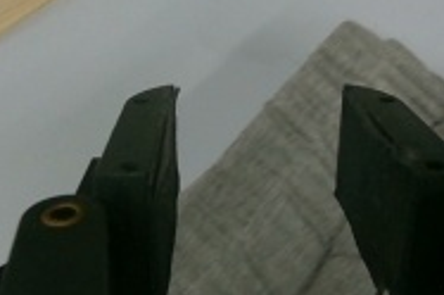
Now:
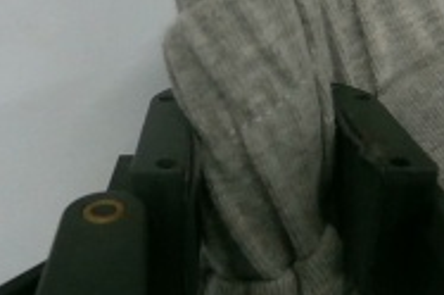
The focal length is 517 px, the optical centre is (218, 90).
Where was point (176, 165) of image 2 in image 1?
on the gripper
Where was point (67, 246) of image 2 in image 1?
on the gripper
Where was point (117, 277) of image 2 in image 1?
on the gripper
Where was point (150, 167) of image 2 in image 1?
on the gripper
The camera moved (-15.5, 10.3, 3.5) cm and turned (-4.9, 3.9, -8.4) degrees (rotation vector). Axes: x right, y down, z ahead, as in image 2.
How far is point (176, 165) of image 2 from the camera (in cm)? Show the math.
Match in image 1: it moves with the camera, so can't triangulate
Depth by eye ≈ 7.4 cm
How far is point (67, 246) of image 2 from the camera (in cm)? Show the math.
Match in image 1: it moves with the camera, so can't triangulate
Depth by eye ≈ 6.1 cm
